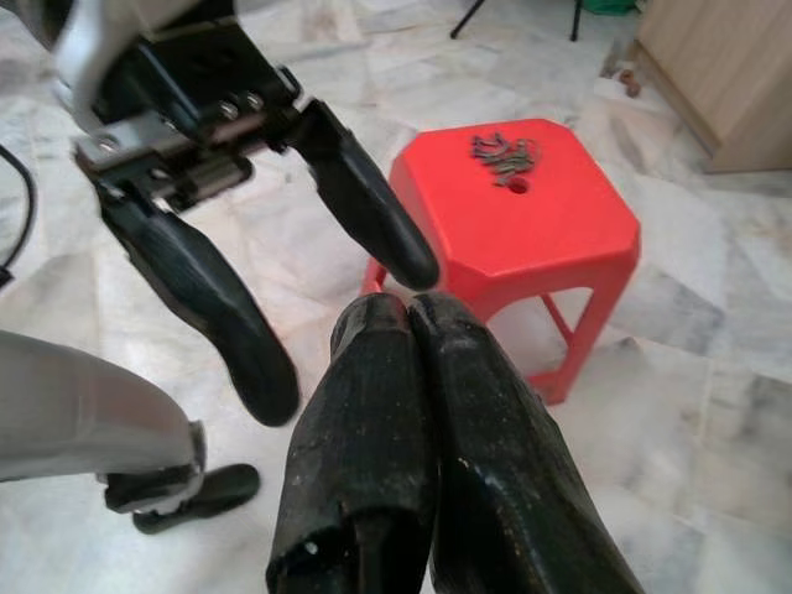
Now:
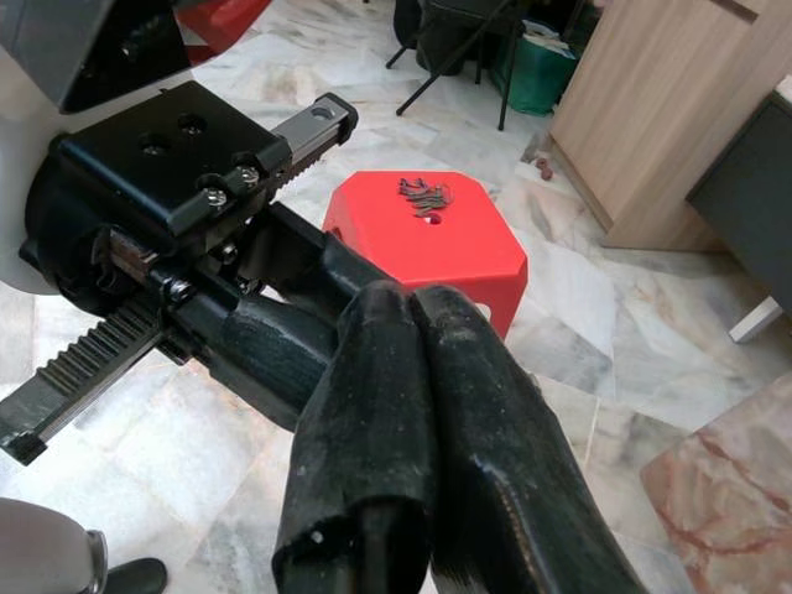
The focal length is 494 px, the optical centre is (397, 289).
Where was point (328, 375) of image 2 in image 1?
on the gripper
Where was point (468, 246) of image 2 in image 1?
[564, 218]
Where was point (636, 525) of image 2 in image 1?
[767, 511]
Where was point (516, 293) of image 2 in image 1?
[627, 270]
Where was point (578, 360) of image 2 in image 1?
[684, 316]
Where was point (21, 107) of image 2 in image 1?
moved
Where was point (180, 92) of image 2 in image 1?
on the gripper
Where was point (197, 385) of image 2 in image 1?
hidden
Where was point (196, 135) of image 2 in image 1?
on the gripper
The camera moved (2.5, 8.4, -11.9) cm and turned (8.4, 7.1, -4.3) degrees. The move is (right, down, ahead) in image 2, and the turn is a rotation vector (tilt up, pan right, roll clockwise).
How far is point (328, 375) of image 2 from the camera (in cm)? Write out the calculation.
In image 1: it moves with the camera, so can't triangulate
Depth ≈ 7.0 cm
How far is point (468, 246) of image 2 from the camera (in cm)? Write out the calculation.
In image 1: (564, 218)
Lens distortion: small
With the camera's turn undone = (564, 218) rotated by (-8.4, -7.1, 4.3) degrees = (499, 302)
Parallax in y = 302 - 246 = 56 px
Pixels from centre = 302 - 289 = 13 px
Depth = (focal length × move down - pixels from centre × move ahead) / parallax = (494 × 8.4 - 13 × (-11.9)) / 56 = (4149.6 - (-154.7)) / 56 = 4304.3 / 56 = 76.9 cm
